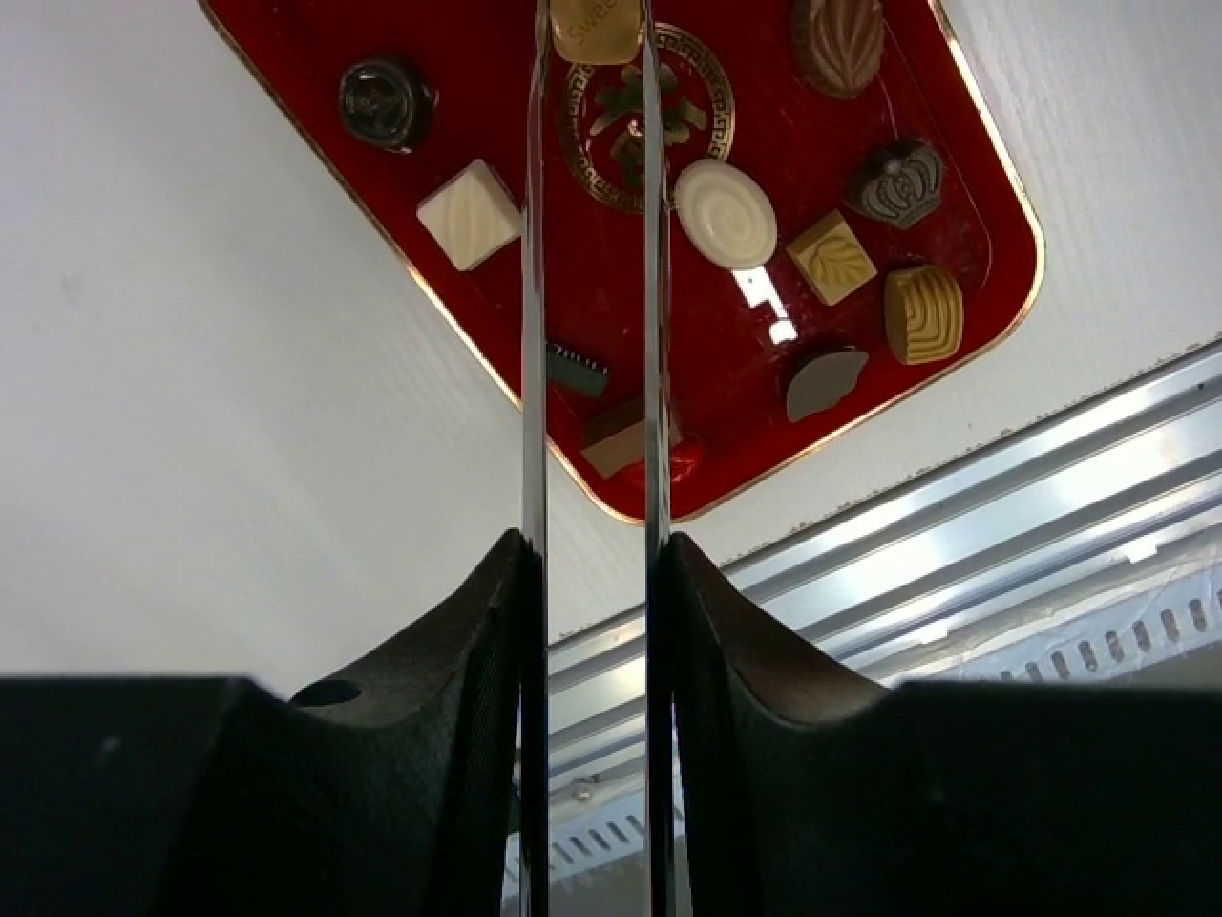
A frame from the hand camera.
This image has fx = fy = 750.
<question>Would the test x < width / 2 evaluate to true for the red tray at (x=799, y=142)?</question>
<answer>no</answer>
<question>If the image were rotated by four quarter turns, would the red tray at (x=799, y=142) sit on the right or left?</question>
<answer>right</answer>
